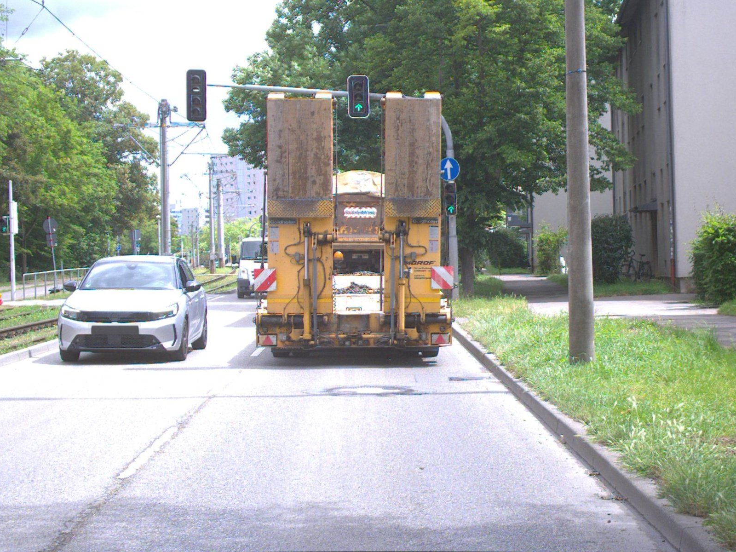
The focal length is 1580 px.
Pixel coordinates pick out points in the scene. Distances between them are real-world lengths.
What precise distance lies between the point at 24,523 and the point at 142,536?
83 centimetres

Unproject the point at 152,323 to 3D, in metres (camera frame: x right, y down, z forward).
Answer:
(-2.90, 0.63, 21.17)

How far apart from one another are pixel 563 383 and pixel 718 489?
6.60 meters

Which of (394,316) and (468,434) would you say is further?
(394,316)

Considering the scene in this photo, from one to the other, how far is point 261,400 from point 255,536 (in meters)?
7.58

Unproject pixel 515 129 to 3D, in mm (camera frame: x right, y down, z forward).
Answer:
(3719, -3686, 39770)

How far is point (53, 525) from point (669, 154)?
132 ft

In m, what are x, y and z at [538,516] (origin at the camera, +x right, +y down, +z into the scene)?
(0.97, 1.36, 8.95)

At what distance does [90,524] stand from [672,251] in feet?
139

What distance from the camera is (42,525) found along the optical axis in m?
8.70

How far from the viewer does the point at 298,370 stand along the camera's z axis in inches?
781

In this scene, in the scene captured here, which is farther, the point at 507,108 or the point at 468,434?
the point at 507,108

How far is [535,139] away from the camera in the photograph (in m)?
39.8

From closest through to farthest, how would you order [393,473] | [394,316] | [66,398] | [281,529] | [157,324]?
[281,529]
[393,473]
[66,398]
[394,316]
[157,324]

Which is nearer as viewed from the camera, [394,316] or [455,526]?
[455,526]

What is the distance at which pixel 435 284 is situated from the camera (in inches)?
778

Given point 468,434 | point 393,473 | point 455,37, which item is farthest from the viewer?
point 455,37

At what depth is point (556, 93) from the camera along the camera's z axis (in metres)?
39.2

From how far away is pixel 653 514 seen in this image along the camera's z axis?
879cm

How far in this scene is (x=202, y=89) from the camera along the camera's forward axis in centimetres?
3989

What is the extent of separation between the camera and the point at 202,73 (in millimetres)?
39849

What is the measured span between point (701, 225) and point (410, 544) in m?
34.8

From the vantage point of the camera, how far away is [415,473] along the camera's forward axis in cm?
1073
